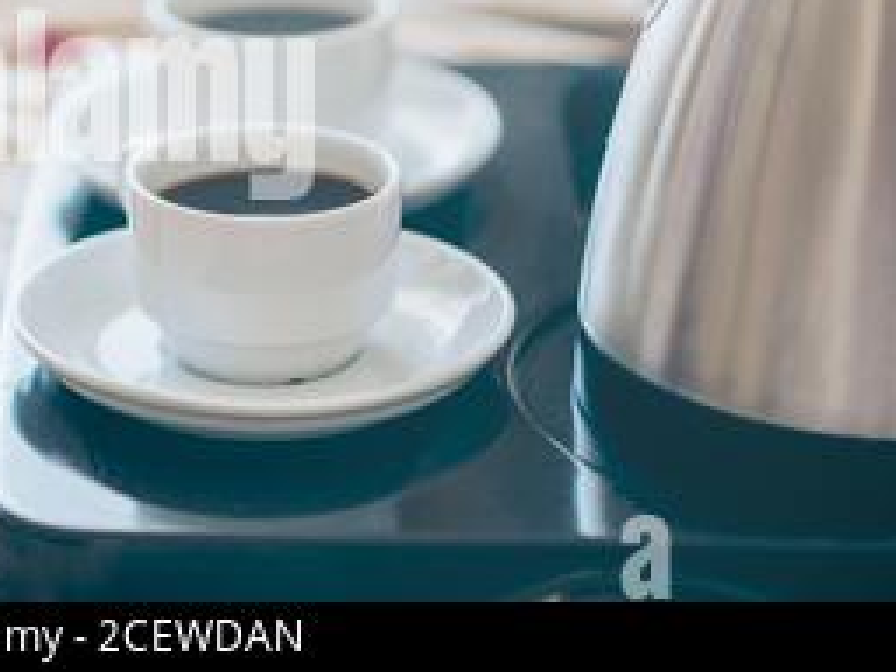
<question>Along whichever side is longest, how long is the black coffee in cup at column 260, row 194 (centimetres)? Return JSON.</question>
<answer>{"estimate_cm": 6.3}</answer>
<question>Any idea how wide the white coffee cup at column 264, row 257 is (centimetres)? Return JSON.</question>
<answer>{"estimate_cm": 7.7}</answer>
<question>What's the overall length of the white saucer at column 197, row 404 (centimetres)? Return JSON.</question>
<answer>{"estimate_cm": 14.4}</answer>
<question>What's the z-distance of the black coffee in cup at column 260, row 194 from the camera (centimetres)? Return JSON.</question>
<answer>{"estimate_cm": 96.9}</answer>
